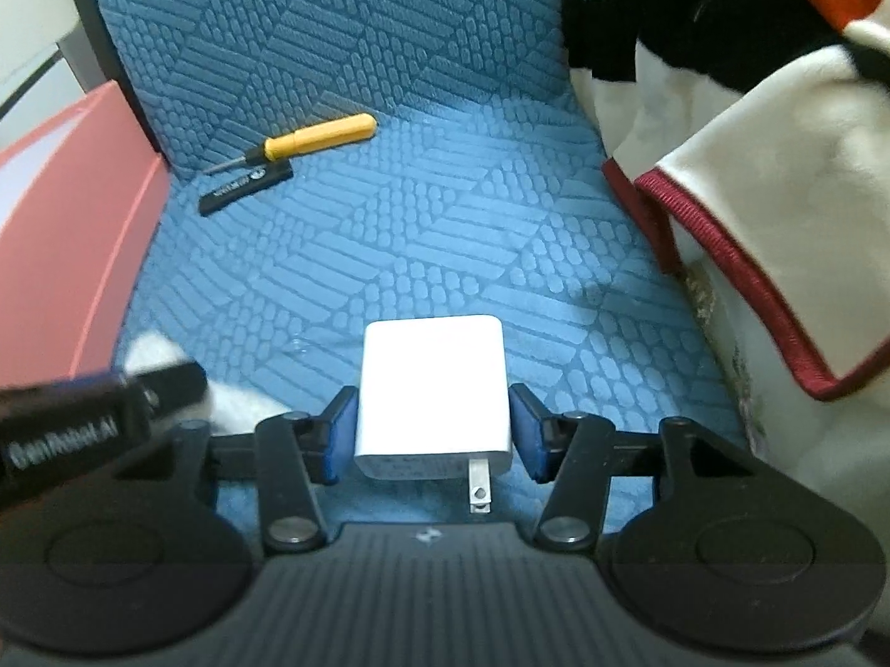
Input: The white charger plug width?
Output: 4.3 cm, roughly.
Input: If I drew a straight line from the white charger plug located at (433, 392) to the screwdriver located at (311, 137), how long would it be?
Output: 28.3 cm or so.
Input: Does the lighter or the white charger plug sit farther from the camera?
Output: It's the lighter.
